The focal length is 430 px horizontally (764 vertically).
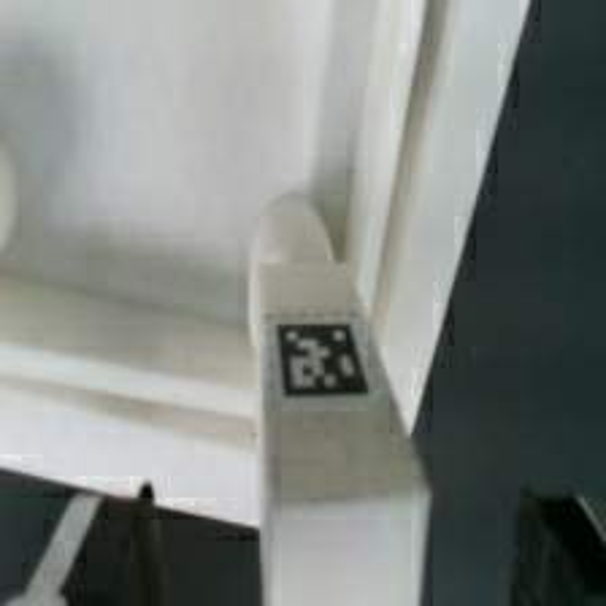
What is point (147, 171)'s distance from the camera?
0.157m

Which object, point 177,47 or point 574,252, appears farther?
point 574,252

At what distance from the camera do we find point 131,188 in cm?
15.7

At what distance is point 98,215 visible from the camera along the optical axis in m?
0.159

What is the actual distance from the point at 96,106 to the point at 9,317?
52mm

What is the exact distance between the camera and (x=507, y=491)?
8.81 inches

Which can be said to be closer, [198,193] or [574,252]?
[198,193]

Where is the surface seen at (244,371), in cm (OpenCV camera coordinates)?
(-2.4, 1.6, 16.0)

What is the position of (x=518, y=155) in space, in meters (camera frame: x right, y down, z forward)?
(0.085, -0.032, 0.173)

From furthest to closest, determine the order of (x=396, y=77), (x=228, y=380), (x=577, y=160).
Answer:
(x=577, y=160)
(x=228, y=380)
(x=396, y=77)

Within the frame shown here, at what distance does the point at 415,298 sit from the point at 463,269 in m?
0.047

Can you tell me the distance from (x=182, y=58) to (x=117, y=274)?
0.054 meters

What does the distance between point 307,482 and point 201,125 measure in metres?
0.099

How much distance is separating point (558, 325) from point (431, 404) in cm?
6.1

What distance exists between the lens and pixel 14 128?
0.147 metres

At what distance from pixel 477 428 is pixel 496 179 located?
0.237 feet

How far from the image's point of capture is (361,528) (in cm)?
8.2

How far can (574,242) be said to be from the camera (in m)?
0.187

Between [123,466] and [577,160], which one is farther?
[577,160]

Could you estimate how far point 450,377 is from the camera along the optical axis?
0.199 metres

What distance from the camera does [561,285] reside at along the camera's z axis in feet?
0.632

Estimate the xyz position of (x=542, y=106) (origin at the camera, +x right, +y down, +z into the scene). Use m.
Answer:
(0.092, -0.042, 0.169)

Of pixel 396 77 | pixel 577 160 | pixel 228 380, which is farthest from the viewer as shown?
pixel 577 160
